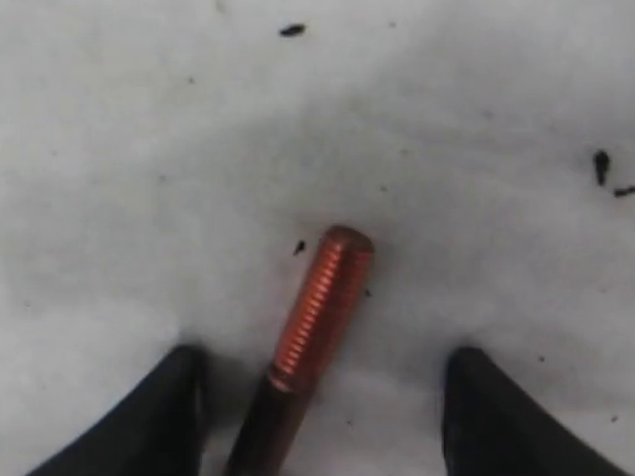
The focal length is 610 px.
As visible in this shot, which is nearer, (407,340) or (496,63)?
(496,63)

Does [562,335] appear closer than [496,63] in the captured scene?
No

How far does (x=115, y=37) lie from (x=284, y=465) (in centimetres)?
8.7

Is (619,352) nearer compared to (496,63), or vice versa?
(496,63)

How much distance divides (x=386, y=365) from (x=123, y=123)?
0.06 meters

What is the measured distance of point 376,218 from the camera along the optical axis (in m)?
0.10

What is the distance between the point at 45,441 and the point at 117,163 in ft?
0.20

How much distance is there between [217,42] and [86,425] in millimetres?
77

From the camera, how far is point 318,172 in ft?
0.32

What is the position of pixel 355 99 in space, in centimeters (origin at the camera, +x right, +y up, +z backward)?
(0.6, 2.1, -9.3)

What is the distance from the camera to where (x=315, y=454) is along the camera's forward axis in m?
0.12

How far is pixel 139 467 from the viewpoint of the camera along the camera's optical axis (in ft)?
0.27

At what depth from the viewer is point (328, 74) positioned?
91 mm

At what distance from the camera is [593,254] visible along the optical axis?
0.11 m

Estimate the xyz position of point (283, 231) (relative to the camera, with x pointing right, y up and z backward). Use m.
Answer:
(-0.006, 0.001, -0.103)

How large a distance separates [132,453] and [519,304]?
70 mm

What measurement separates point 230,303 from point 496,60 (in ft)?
0.20

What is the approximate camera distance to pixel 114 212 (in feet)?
0.33

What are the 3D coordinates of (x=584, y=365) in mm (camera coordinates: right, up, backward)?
(51, -24, -118)

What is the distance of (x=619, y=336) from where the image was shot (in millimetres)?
115

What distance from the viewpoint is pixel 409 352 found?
0.12 m
